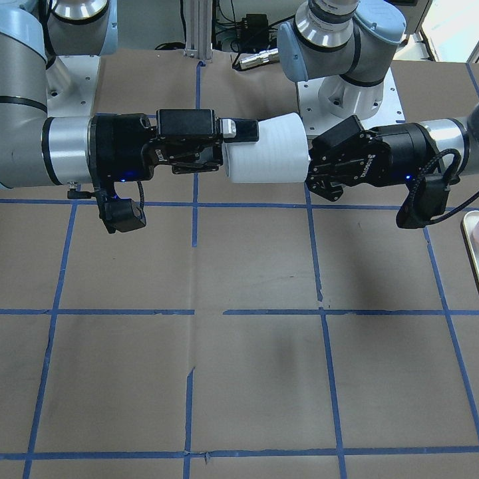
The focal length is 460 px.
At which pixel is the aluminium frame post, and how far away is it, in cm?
(197, 13), 109.0 cm
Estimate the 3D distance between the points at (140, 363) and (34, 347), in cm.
18.7
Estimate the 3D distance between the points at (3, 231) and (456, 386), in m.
0.892
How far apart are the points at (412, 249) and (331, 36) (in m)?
0.447
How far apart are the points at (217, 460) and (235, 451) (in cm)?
3.1
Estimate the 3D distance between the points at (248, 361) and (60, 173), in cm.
46.9
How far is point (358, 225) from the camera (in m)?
0.964
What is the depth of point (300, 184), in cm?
100.9
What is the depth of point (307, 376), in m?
0.804
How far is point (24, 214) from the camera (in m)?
0.940
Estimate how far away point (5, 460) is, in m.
0.717
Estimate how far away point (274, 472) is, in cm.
72.4
